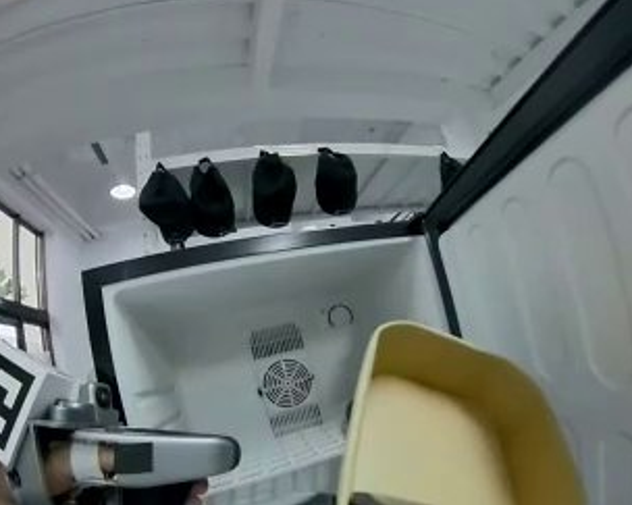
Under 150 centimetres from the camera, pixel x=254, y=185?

yes

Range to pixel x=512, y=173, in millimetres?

216 millimetres

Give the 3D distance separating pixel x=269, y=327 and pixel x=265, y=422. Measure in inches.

6.4 inches

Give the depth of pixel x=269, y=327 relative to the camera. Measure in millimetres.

520 millimetres

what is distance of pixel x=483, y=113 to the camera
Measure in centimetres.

258.4 centimetres

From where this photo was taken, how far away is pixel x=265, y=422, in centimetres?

46.1 centimetres

